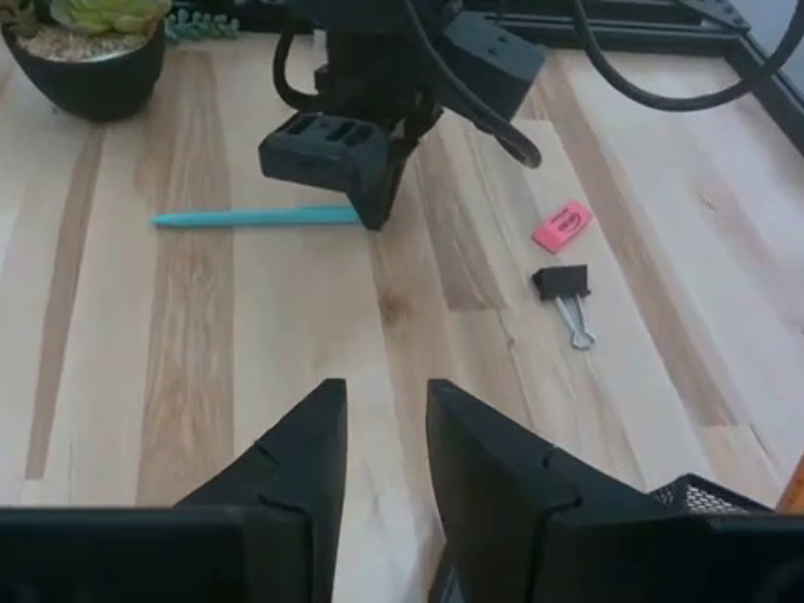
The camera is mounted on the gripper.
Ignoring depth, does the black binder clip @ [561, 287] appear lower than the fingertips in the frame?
No
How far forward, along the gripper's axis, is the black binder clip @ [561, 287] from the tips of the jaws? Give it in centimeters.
Approximately 23.5cm
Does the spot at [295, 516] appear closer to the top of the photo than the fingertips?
No
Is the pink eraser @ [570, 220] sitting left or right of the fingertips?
Right
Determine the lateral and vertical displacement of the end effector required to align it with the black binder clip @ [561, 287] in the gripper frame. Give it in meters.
0.135m right, 0.056m down
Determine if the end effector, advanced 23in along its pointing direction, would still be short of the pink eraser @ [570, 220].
No
